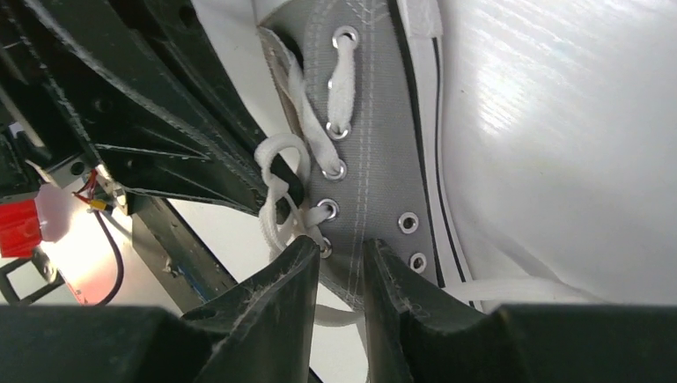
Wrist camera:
What is the depth value of point (x=136, y=128)?
Answer: 6.2in.
What's the depth to point (x=24, y=248)?
Answer: 34.0in.
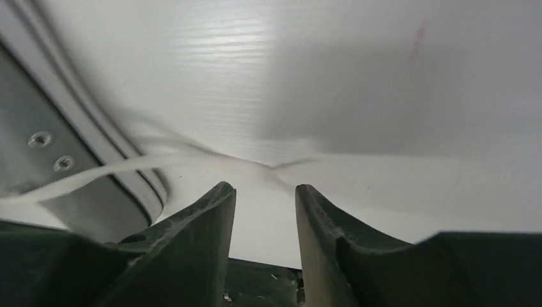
What is the depth value of point (x=440, y=167)?
Answer: 6.3in.
What's the depth to point (x=162, y=292)?
Answer: 2.5in.
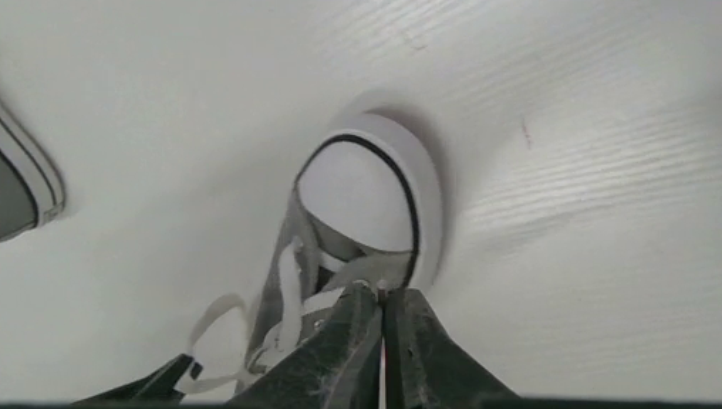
What is the depth value of point (x=549, y=44)?
Answer: 10.8in.
What's the depth to point (x=165, y=181)?
Answer: 16.9in.
